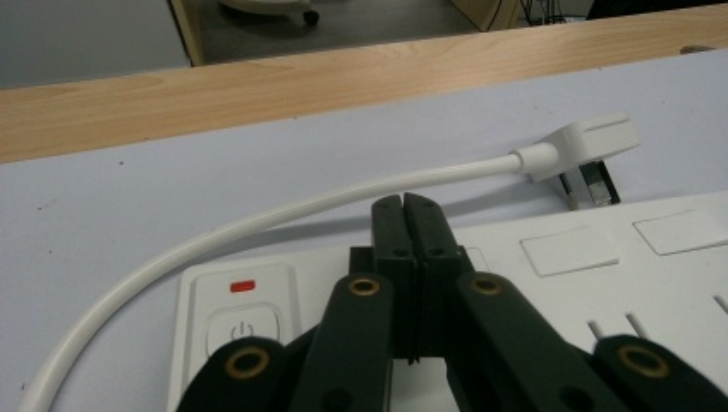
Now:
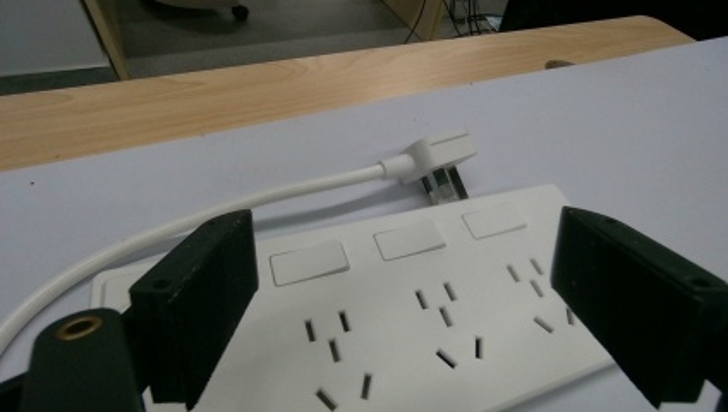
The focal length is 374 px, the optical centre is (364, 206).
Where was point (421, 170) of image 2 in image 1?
[565, 164]
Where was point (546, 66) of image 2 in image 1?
[682, 51]
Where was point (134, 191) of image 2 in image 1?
[223, 176]
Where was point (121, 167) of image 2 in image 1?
[209, 149]
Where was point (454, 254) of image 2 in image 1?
[632, 275]
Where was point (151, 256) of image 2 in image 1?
[243, 251]
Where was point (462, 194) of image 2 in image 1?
[614, 198]
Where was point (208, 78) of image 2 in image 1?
[296, 62]
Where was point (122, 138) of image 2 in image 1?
[209, 122]
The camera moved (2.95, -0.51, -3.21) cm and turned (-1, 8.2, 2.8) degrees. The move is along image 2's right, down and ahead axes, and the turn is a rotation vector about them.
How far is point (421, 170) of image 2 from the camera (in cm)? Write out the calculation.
Match in image 1: (565, 164)
Lens distortion: small
Without the rotation = (565, 164) rotated by (1, -8.2, -2.8) degrees = (499, 152)
Parallax in x = 499 - 421 = 78 px
Pixels from centre = 499 - 364 = 135 px
Depth = (focal length * move right - pixels from centre * move ahead) / parallax = (374 * 2.95 - 135 * (-3.21)) / 78 = (1103.3 - (-433.35)) / 78 = 1536.65 / 78 = 19.7 cm
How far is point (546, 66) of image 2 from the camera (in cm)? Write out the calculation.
Match in image 1: (682, 51)
Lens distortion: small
Without the rotation = (682, 51) rotated by (1, -8.2, -2.8) degrees = (594, 46)
Parallax in x = 594 - 546 = 48 px
Pixels from centre = 594 - 364 = 230 px
Depth = (focal length * move right - pixels from centre * move ahead) / parallax = (374 * 2.95 - 230 * (-3.21)) / 48 = (1103.3 - (-738.3)) / 48 = 1841.6 / 48 = 38.4 cm
